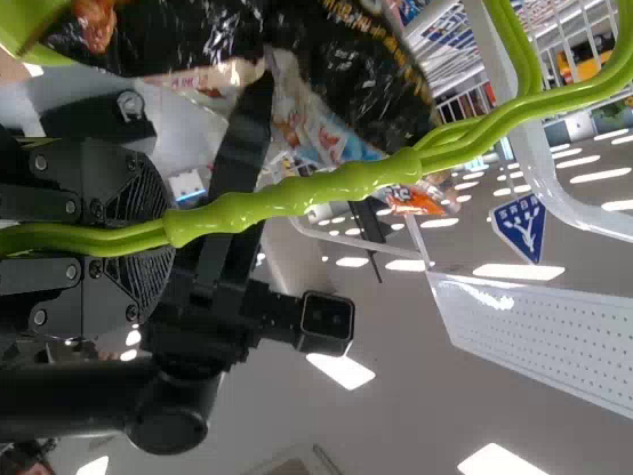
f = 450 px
Input: Estimate the distance from the camera to point 90,420.
Output: 40.6 cm
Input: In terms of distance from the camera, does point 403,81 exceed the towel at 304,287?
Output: no towel in view
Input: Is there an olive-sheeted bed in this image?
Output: no
Input: Quick one: depth of point 475,136?
Output: 14.4 cm
Input: Compute the depth of the handles at 339,184 in camera coordinates.
Output: 14.1 cm
